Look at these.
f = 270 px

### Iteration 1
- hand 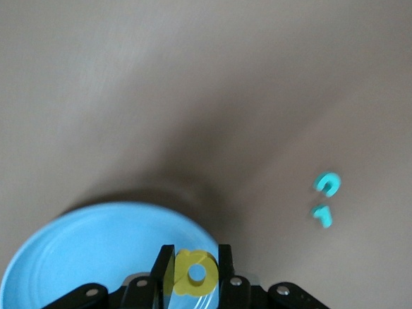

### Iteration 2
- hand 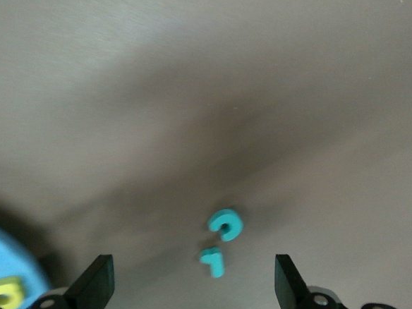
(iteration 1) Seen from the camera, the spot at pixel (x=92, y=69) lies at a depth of 21.9 centimeters.
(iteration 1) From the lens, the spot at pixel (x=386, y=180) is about 29.4 centimeters away.
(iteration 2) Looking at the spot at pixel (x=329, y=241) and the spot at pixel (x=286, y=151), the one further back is the spot at pixel (x=329, y=241).
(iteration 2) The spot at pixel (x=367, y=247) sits 25.0 centimeters from the camera.
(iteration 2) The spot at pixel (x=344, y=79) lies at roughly 19.4 centimeters from the camera.
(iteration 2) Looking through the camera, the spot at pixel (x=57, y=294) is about 11.1 centimeters away.
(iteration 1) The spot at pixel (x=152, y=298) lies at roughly 10.7 centimeters from the camera.
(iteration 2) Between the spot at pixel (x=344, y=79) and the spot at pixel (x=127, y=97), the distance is 15.2 centimeters.
